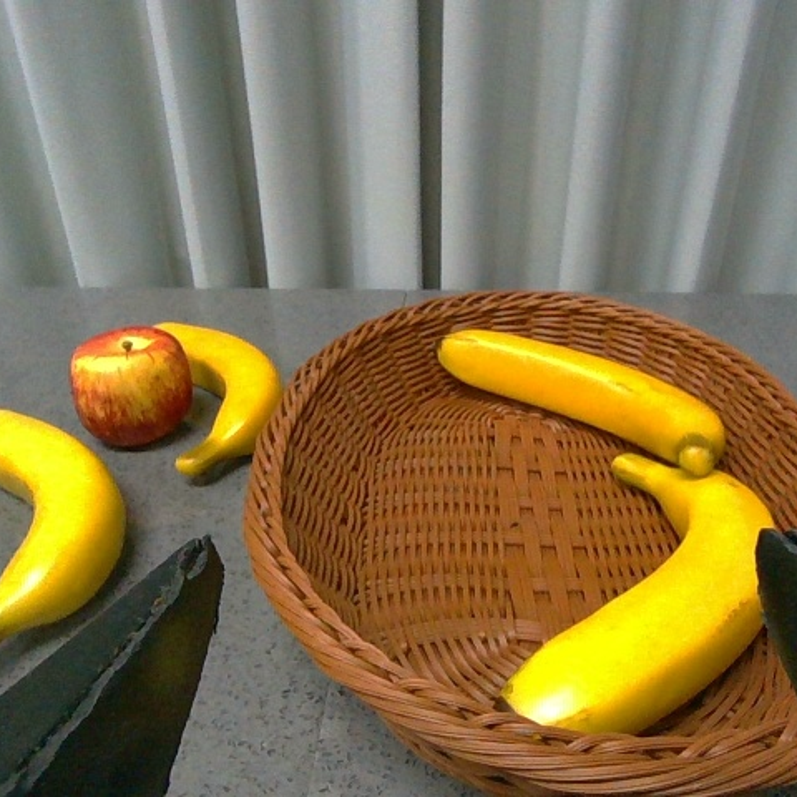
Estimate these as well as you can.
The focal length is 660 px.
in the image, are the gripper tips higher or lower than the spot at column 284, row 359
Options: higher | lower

lower

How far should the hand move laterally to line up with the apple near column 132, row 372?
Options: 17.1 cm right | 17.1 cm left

17.1 cm left

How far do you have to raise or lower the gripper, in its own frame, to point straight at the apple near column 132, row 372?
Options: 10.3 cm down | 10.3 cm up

10.3 cm down

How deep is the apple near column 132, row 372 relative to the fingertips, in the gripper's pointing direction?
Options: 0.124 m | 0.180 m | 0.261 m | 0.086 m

0.261 m

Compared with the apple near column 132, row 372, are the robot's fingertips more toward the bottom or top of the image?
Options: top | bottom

bottom

